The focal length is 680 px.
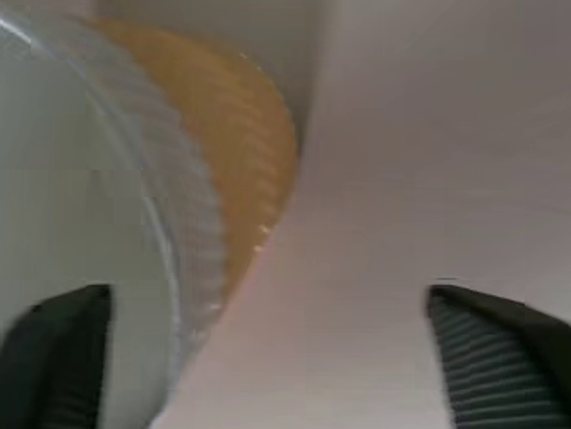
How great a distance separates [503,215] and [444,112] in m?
0.03

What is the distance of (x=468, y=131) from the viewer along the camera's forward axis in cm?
14.7

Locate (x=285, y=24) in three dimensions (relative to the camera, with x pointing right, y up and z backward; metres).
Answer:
(0.000, 0.041, -0.152)

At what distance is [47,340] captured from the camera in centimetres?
7.6

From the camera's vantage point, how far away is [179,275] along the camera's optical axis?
71 millimetres

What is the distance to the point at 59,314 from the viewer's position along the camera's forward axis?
3.32 inches

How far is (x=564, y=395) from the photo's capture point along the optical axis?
72mm

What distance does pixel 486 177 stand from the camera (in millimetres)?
148

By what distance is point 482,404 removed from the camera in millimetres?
89

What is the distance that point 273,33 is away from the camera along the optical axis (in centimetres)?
15.3

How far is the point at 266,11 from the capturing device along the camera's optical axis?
15.2 cm

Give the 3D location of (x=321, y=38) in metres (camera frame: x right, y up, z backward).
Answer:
(0.007, 0.038, -0.151)

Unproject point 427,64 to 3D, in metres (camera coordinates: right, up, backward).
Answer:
(0.029, 0.031, -0.146)
